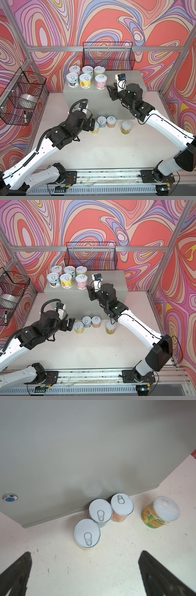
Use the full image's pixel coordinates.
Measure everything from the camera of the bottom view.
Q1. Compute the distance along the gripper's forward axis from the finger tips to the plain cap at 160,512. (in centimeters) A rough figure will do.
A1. About 20 centimeters.

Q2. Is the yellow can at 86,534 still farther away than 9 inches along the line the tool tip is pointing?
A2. no

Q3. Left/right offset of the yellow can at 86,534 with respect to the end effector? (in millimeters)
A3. 10 millimeters right.

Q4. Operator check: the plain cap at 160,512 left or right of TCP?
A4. Right for the plain cap at 160,512.

